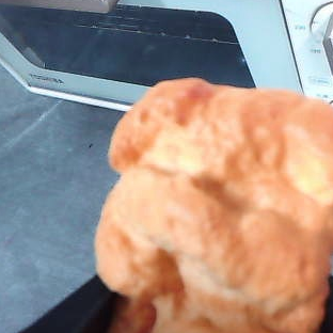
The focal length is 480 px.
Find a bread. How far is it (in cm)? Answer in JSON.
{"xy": [223, 221], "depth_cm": 8.0}
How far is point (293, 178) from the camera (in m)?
0.086
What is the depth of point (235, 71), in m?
0.325
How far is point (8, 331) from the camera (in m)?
0.381
